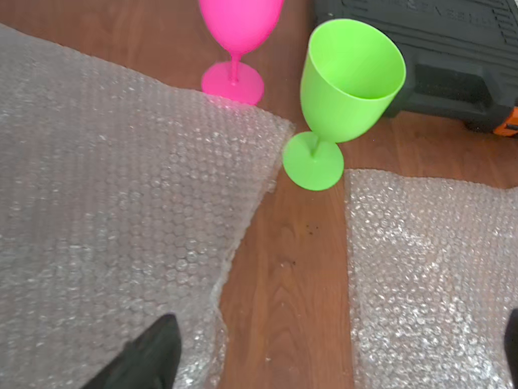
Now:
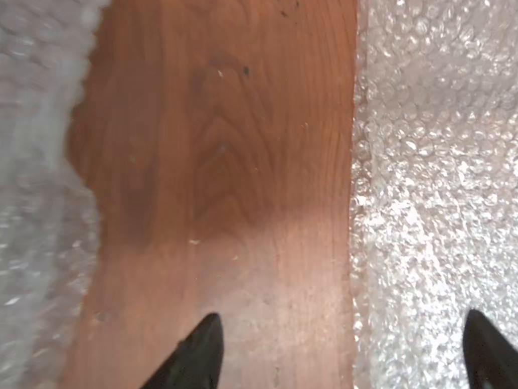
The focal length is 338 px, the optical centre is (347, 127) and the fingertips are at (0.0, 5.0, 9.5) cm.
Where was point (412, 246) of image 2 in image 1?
[390, 363]
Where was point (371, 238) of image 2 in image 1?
[365, 356]
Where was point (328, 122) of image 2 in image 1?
[335, 287]
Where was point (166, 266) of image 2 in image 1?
[254, 374]
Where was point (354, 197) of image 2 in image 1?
[352, 330]
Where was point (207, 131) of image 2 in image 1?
[275, 295]
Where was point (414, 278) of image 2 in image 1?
[394, 385]
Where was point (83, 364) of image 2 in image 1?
out of view
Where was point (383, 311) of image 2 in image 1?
out of view
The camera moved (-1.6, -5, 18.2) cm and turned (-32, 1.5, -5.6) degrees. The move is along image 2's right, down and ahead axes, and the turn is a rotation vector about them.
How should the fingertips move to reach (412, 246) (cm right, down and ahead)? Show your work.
Match in image 1: (390, 363)
Lens distortion: small, but non-square pixels can throw off triangulation
Depth by eye: about 18.2 cm
Right of the camera: about 3.5 cm
Down from the camera: about 6.0 cm
From the fingertips = (right, down, depth) - fingertips = (3.5, 6.0, 18.2) - (0.0, 5.0, 9.5) = (3.5, 1.0, 8.7) cm
Between the fingers? no
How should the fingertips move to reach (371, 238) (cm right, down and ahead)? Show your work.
Match in image 1: (365, 356)
Lens distortion: small, but non-square pixels can throw off triangulation
Depth by eye: about 17.5 cm
Right of the camera: about 1.2 cm
Down from the camera: about 5.4 cm
From the fingertips = (right, down, depth) - fingertips = (1.2, 5.4, 17.5) - (0.0, 5.0, 9.5) = (1.2, 0.4, 8.0) cm
Between the fingers? no
